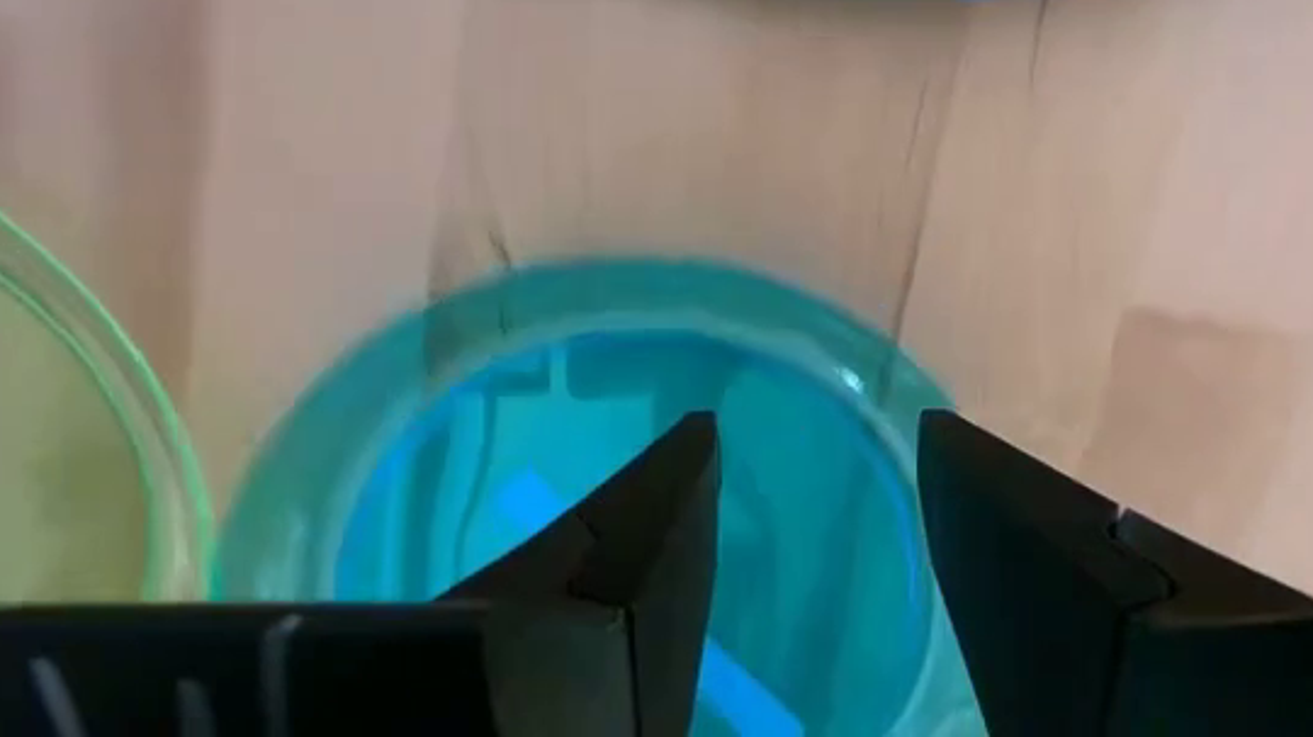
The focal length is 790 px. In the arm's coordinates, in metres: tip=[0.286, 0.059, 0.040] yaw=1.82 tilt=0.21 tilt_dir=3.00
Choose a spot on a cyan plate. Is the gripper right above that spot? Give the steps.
Cyan plate: pixel (472, 497)
Going straight down, the gripper lands at: (789, 358)
Offset right in the image: about -0.064 m
Offset up in the image: about -0.027 m
Image right, in the arm's axes = (cos(yaw), sin(yaw)) = (cos(1.82), sin(1.82)) = (-0.247, 0.969)
Image up, in the arm's axes = (-sin(yaw), cos(yaw)) = (-0.969, -0.247)
Move = offset right * image right + offset up * image up = -0.064 * (-0.247, 0.969) + (-0.027) * (-0.969, -0.247) = (0.042, -0.055) m
New position = tip + move = (0.286, 0.059) + (0.042, -0.055) = (0.328, 0.004) m
Distance to move = sqrt(0.042^2 + (-0.055)^2) = 0.069 m
Lined up (within 0.02 m)? 0.069 >= 0.02, so no
